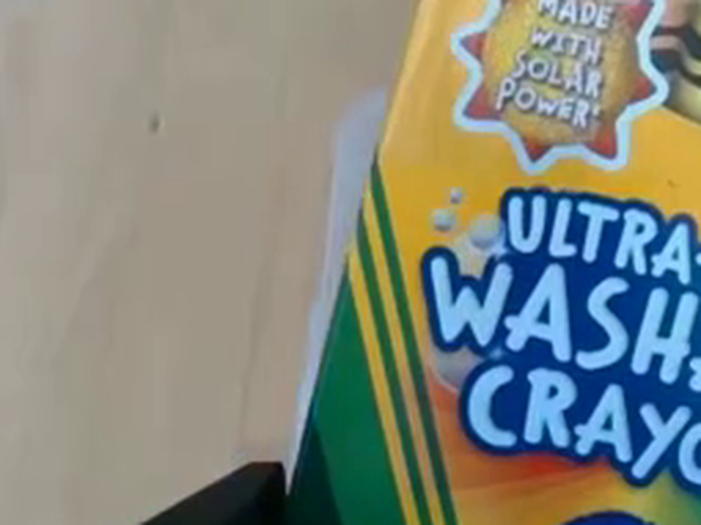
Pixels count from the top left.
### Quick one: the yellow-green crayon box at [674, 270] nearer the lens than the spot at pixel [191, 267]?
Yep.

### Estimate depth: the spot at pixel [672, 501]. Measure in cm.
8.5 cm.

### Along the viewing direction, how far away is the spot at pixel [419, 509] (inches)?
3.5 in.

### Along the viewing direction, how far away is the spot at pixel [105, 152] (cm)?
33.6 cm.

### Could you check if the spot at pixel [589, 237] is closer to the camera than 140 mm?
Yep.

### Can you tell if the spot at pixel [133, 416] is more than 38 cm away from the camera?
Nope.

